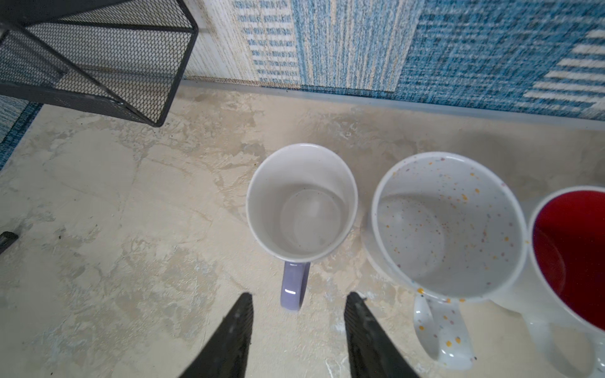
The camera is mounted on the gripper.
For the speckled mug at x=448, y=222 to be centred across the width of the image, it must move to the left.
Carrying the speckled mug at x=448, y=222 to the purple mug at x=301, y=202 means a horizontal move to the left in the frame.
